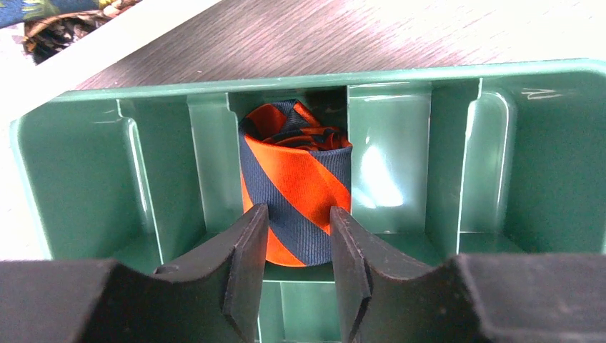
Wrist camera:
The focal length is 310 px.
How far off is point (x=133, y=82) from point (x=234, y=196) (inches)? Approx. 4.6 in
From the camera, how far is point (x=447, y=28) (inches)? Approx. 7.9 in
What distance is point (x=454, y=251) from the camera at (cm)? Approx. 19.0 cm
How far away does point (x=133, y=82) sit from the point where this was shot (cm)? Approx. 23.6 cm
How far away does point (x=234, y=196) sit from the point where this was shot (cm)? Approx. 25.0 cm
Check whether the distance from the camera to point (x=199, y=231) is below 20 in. Yes
